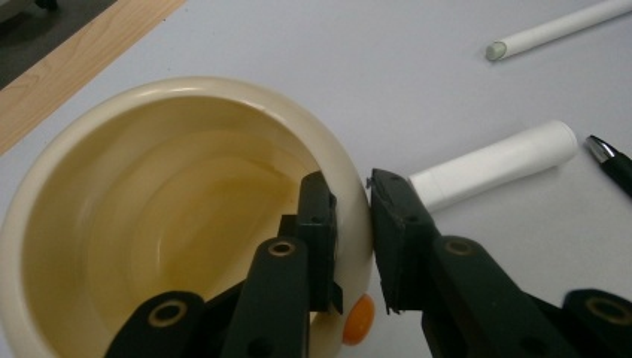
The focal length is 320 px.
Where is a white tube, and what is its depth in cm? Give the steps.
Position in the image: (535, 149)
Edges: (488, 146), (501, 182)
Apparent size = sqrt((501 - 488)^2 + (182 - 146)^2) = 38 px
Real size ≈ 2.0 cm
Distance from the camera = focal length * real size / apparent size = 320 * 2.0 / 38 = 16.8 cm
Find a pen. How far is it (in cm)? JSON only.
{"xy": [614, 163], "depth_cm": 17.4}
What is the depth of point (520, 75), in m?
0.214
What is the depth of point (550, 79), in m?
0.210
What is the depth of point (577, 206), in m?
0.176
